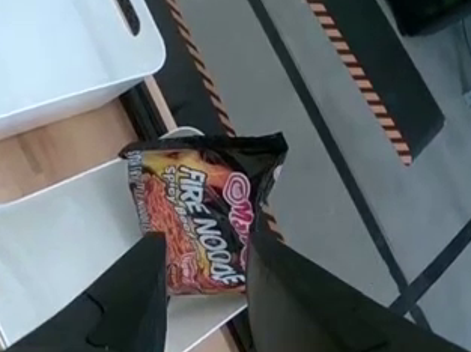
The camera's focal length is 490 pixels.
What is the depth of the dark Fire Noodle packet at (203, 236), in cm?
35.2
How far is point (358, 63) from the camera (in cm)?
208.2
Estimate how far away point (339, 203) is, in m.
1.803
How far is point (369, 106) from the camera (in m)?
2.064
